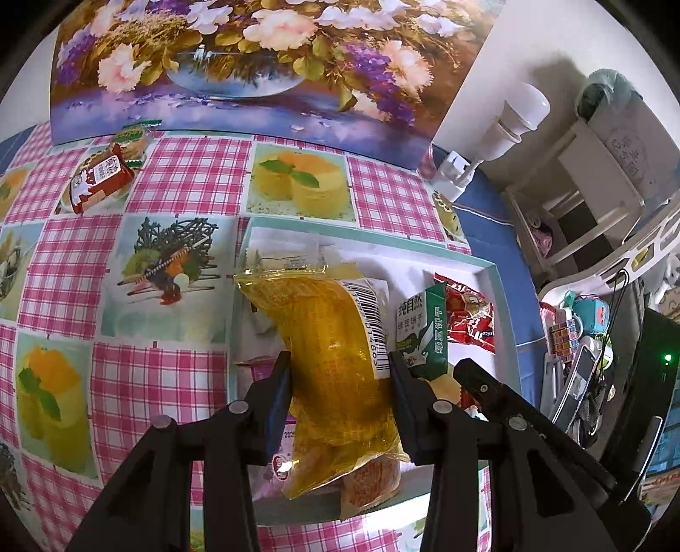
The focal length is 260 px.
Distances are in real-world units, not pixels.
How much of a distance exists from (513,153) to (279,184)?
0.522 meters

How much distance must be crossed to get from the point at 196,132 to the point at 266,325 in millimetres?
268

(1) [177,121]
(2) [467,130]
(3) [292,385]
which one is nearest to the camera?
(3) [292,385]

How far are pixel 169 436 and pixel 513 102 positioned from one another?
0.327 m

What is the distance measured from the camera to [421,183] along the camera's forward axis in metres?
0.356

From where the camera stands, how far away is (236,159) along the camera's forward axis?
0.826ft

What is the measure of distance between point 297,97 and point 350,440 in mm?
337

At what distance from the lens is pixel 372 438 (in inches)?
3.80

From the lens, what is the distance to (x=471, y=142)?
42.7 centimetres

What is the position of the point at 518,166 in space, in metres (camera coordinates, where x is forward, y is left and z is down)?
(0.451, -0.421, -0.294)

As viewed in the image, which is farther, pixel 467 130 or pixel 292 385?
pixel 467 130

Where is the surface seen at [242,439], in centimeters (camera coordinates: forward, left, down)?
(6.4, 2.8, 4.4)

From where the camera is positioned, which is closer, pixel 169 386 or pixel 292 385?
pixel 292 385

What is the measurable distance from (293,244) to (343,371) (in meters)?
0.153

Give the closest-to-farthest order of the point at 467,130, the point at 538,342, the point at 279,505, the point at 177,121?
1. the point at 279,505
2. the point at 177,121
3. the point at 538,342
4. the point at 467,130

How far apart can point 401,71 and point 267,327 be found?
0.329 m

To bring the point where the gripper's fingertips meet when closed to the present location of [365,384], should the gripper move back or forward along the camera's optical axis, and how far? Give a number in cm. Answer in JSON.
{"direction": "back", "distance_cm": 3.3}

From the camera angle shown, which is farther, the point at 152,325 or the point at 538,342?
the point at 538,342

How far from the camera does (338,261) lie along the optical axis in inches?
9.28

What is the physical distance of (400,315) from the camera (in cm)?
23.2

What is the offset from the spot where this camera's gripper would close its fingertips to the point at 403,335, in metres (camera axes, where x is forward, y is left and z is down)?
(0.089, -0.056, 0.003)

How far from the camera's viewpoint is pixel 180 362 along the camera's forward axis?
164 millimetres

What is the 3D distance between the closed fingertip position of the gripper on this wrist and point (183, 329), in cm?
12.7

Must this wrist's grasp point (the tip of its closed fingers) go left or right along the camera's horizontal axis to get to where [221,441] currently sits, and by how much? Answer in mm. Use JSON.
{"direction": "left", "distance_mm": 32}

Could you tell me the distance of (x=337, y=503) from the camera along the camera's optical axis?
14.7 cm

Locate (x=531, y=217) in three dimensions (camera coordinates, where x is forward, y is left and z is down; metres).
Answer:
(0.532, -0.511, -0.197)

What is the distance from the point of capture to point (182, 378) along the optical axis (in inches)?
6.29
